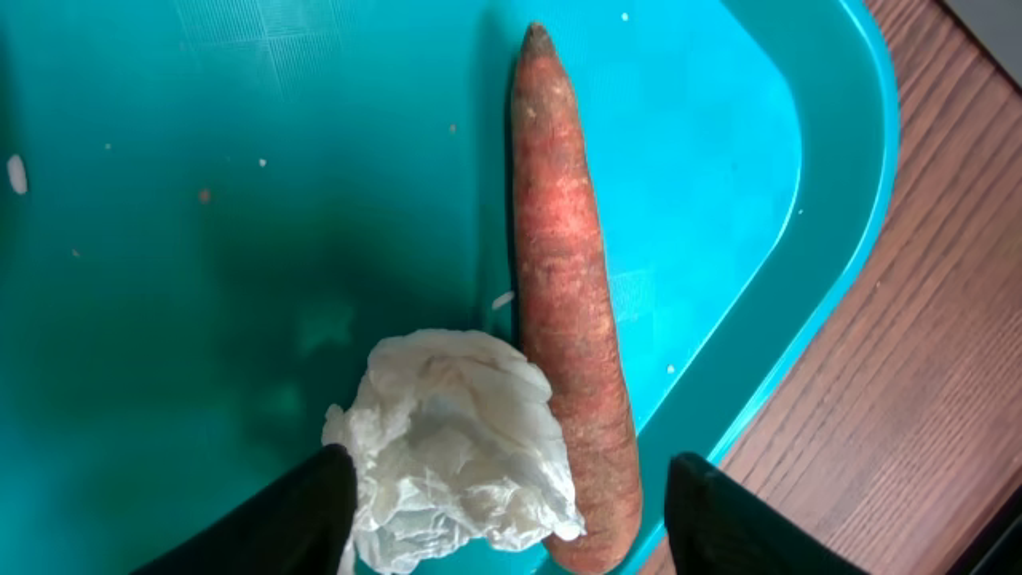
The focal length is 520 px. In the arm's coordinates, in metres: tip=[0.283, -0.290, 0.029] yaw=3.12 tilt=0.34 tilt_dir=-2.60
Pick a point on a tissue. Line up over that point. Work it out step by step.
Tissue: at (455, 448)
Going straight down, the gripper lands at: (507, 472)
Offset right in the image ≈ -0.009 m
Offset up in the image ≈ 0.006 m
Image right, in the arm's axes = (cos(yaw), sin(yaw)) = (cos(3.12), sin(3.12)) = (-1.000, 0.022)
Image up, in the arm's axes = (-sin(yaw), cos(yaw)) = (-0.022, -1.000)
Move = offset right * image right + offset up * image up = -0.009 * (-1.000, 0.022) + 0.006 * (-0.022, -1.000) = (0.009, -0.006) m
Goal = tip + move = (0.283, -0.290) + (0.009, -0.006) = (0.292, -0.296) m
Distance to move = sqrt(0.009^2 + (-0.006)^2) = 0.011 m
Lined up to begin with (within 0.02 m)? 0.011 < 0.02, so yes
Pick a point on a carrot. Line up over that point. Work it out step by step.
Carrot: at (567, 304)
Going straight down, the gripper lands at: (507, 472)
Offset right in the image ≈ 0.017 m
Offset up in the image ≈ 0.026 m
Image right, in the arm's axes = (cos(yaw), sin(yaw)) = (cos(3.12), sin(3.12)) = (-1.000, 0.022)
Image up, in the arm's axes = (-sin(yaw), cos(yaw)) = (-0.022, -1.000)
Move = offset right * image right + offset up * image up = 0.017 * (-1.000, 0.022) + 0.026 * (-0.022, -1.000) = (-0.018, -0.026) m
Goal = tip + move = (0.283, -0.290) + (-0.018, -0.026) = (0.265, -0.316) m
Distance to move = sqrt((-0.018)^2 + (-0.026)^2) = 0.032 m
Lined up to begin with (within 0.02 m)? 0.032 >= 0.02, so no
